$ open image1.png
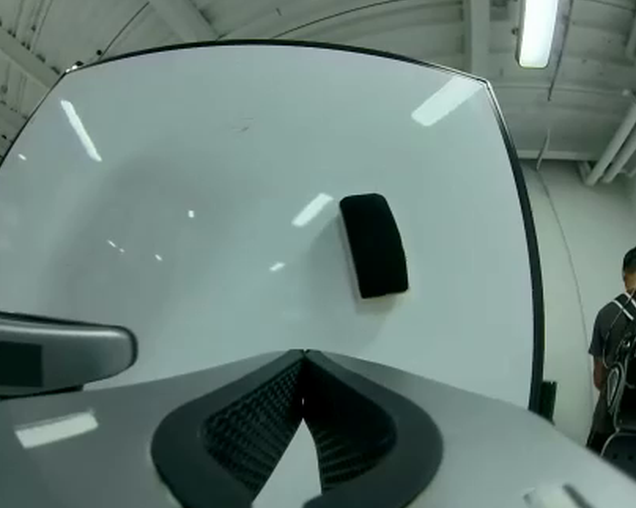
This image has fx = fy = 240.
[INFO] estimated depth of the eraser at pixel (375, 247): 24.6 cm
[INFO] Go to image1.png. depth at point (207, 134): 29.1 cm
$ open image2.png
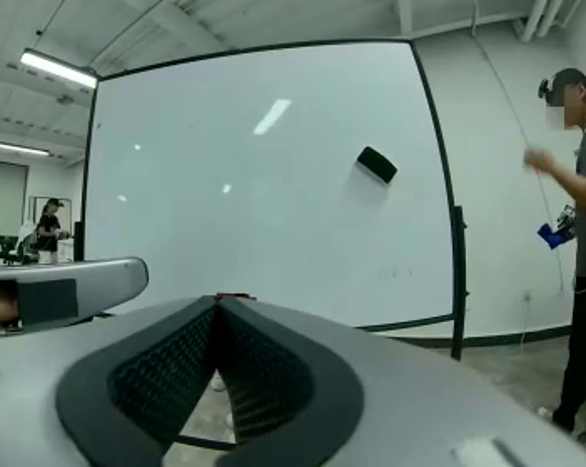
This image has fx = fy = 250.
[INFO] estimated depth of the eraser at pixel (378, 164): 64.9 cm
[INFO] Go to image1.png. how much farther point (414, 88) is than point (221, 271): 8.4 cm
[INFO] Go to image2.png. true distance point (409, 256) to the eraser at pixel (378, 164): 24.9 cm
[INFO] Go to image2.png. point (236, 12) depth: 143.1 cm
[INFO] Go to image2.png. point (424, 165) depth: 66.3 cm
